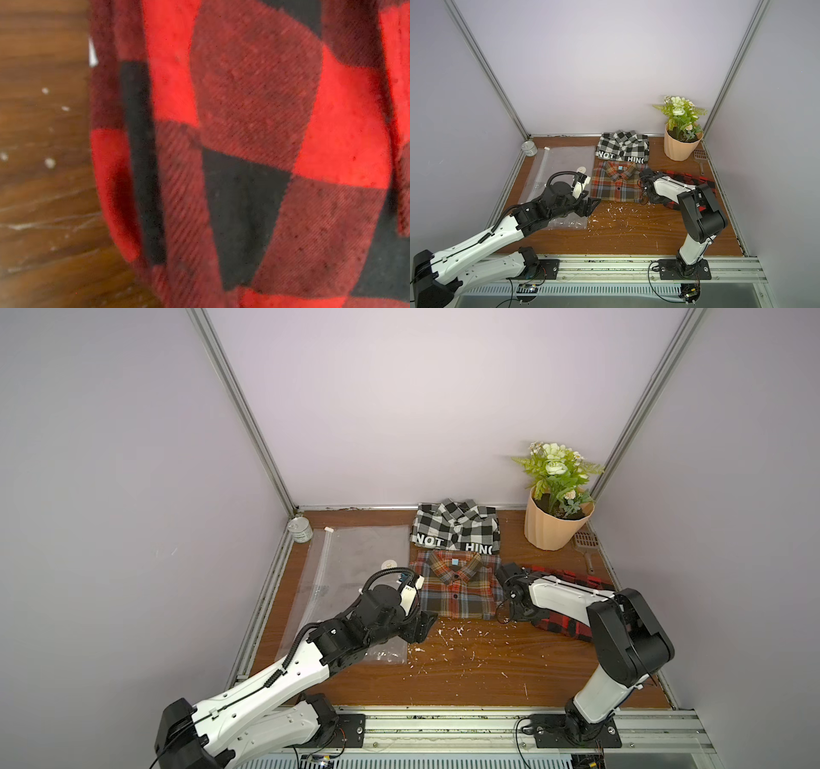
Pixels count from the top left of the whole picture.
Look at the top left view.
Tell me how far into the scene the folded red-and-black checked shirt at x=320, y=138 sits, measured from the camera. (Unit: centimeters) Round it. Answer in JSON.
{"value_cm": 9}
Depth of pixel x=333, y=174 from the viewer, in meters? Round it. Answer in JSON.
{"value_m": 0.10}
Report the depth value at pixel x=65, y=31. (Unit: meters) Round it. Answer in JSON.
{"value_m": 0.08}
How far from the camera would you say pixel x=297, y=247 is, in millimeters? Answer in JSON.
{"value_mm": 95}
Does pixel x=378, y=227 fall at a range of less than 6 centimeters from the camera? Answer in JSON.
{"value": false}
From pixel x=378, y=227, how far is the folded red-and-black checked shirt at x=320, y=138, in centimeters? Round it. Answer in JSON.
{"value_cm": 4}
